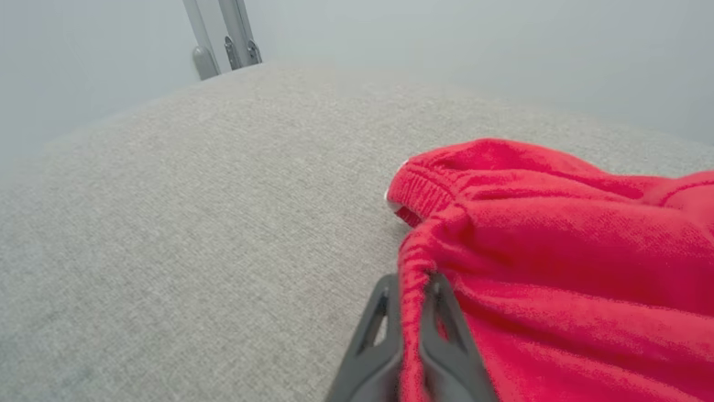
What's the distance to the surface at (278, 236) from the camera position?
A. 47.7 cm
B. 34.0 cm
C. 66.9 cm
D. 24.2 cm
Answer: D
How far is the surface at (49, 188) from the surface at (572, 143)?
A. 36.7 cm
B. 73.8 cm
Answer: A
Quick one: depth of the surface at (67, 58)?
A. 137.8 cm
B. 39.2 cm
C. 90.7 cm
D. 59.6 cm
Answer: C
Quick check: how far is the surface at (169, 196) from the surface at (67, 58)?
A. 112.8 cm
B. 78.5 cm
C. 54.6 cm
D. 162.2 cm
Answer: B
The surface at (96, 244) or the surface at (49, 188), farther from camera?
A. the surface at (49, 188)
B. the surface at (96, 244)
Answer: A
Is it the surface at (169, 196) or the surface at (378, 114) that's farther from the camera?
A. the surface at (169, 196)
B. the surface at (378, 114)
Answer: B
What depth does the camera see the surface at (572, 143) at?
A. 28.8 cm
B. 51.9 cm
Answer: A
